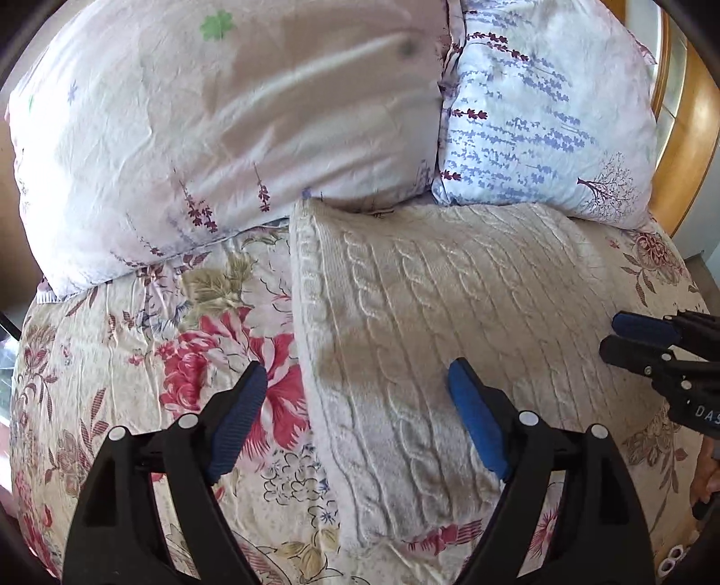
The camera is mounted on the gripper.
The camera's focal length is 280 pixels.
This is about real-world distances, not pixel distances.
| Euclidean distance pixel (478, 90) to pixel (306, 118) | 6 in. |
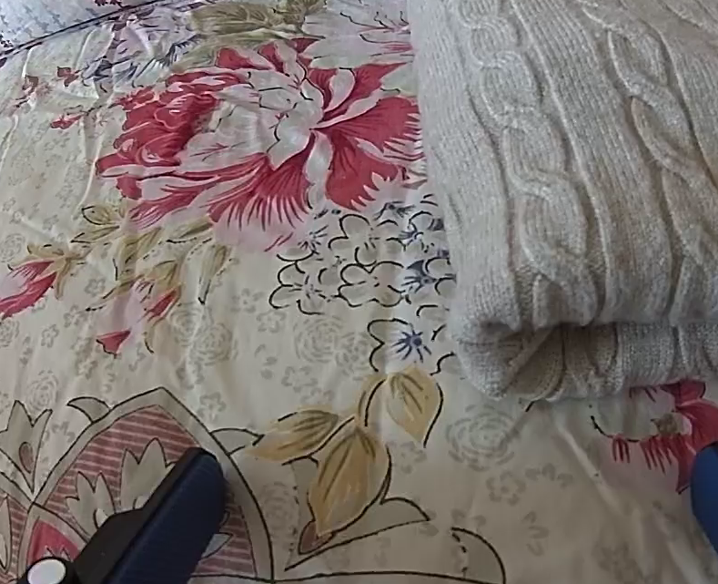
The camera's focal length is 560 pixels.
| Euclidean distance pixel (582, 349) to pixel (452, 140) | 2 in. |
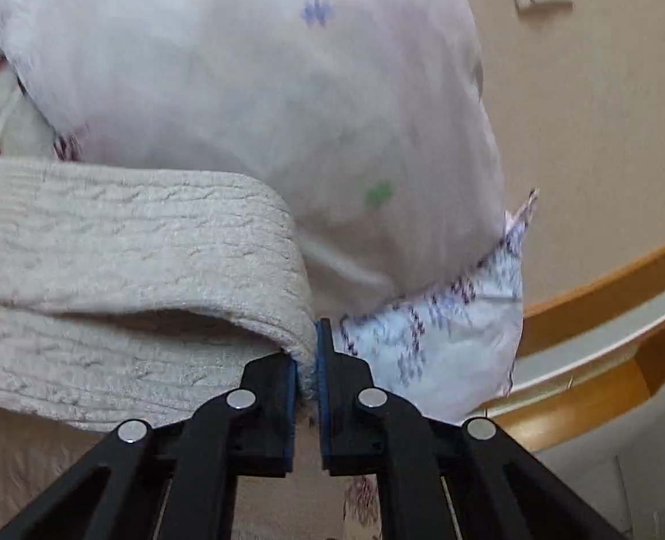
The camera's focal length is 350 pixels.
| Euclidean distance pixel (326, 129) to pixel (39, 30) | 8 in. |
